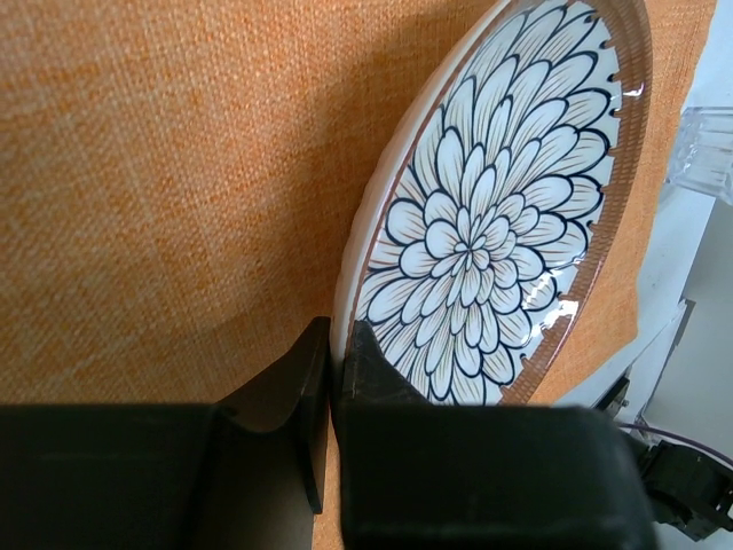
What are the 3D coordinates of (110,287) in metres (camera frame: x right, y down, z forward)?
(-0.062, 0.002, 0.111)

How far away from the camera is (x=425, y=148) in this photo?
0.153 meters

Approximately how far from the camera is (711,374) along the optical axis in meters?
0.728

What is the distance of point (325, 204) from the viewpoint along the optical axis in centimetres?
14.6

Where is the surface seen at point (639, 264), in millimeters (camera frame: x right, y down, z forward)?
(223, -12, 353)

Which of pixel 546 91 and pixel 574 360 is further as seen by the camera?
pixel 574 360

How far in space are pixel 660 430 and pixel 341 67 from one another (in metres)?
0.986

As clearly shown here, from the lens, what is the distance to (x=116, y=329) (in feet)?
0.383

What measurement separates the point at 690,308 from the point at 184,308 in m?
0.823

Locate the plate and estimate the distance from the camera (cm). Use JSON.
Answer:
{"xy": [493, 206], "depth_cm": 19.9}

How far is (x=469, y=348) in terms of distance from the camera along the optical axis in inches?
9.18

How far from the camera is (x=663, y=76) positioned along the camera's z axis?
0.901ft

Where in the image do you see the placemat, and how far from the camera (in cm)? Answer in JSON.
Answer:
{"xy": [173, 172], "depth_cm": 11.0}

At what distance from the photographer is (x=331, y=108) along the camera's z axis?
5.26 inches

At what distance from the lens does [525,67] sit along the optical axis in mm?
162

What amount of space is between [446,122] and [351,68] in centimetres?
3.9

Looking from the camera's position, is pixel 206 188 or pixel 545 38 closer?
pixel 206 188

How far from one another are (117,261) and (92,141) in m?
0.029

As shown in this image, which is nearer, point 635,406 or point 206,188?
point 206,188
